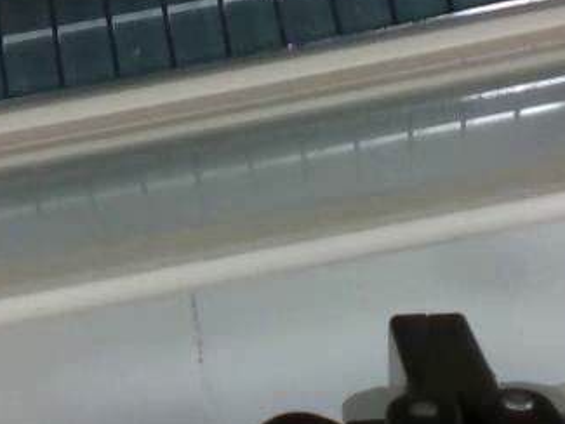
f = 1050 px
The depth at pixel (44,125) is forty-six centimetres.
In the real scene, pixel (44,125) and pixel (331,136) are separated by thirteen centimetres, point to point.
In this image, the depth of pixel (204,68) is roughly forty-seven centimetres.
Measured from the camera, pixel (19,139) is forty-six centimetres away.
The distance from the camera to pixel (331,136) is forty-seven centimetres.
The distance separating pixel (192,66) and pixel (204,68) is roughly one centimetre.
From the viewpoint of this photo, pixel (39,186) is forty-seven centimetres away.
